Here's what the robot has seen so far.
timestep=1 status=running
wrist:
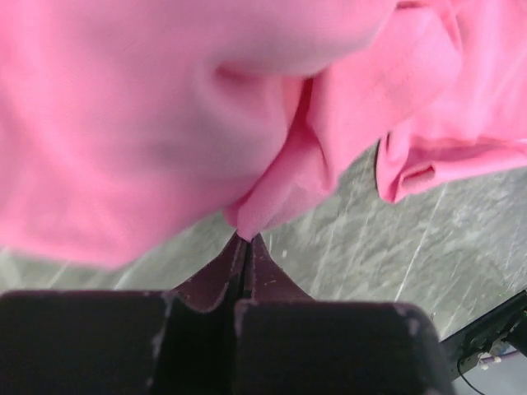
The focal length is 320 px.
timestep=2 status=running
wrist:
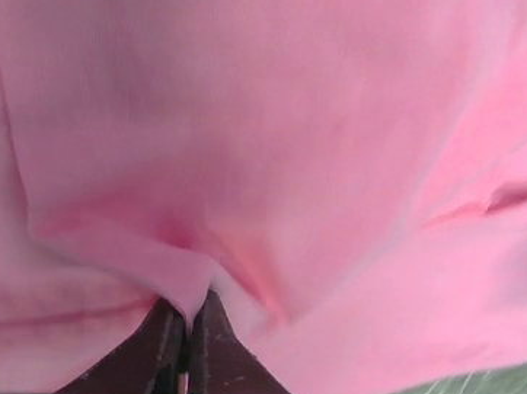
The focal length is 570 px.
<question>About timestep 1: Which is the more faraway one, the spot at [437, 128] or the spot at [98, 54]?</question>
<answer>the spot at [437, 128]</answer>
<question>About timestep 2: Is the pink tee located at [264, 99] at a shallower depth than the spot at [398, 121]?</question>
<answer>yes</answer>
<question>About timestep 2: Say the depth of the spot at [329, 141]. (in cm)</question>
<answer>approx. 18.0 centimetres</answer>
